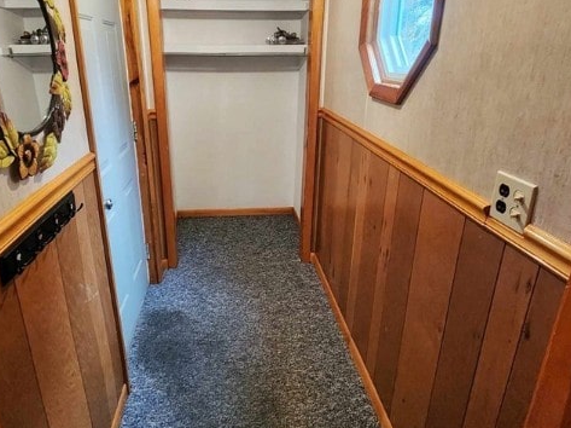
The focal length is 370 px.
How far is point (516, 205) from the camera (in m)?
0.839
